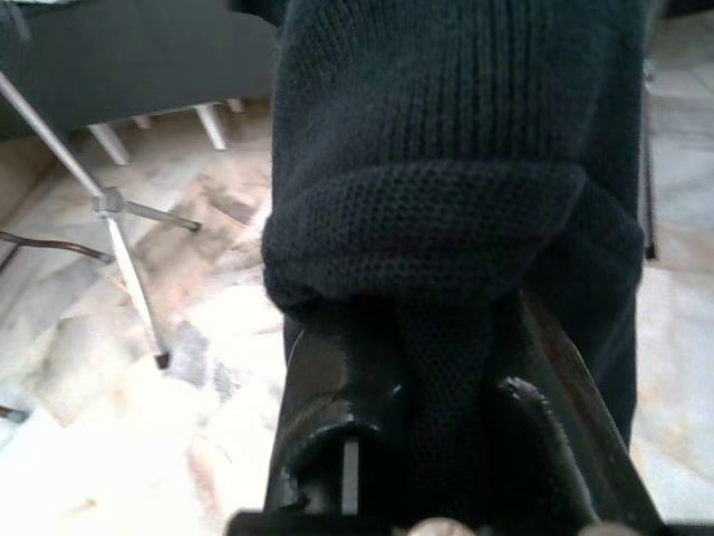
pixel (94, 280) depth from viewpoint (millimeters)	1204
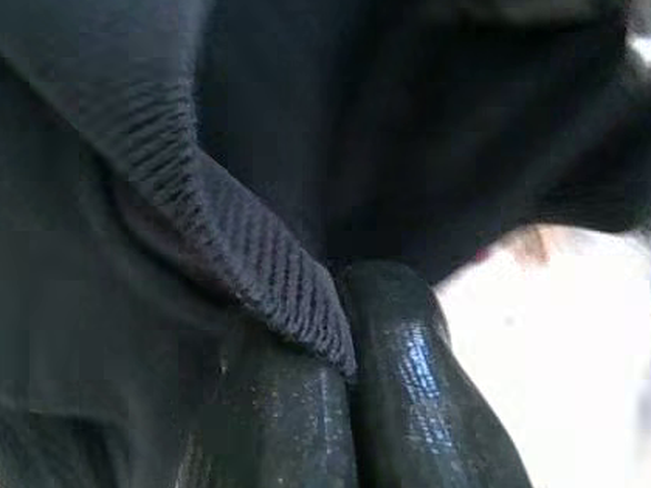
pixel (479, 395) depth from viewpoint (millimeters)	66
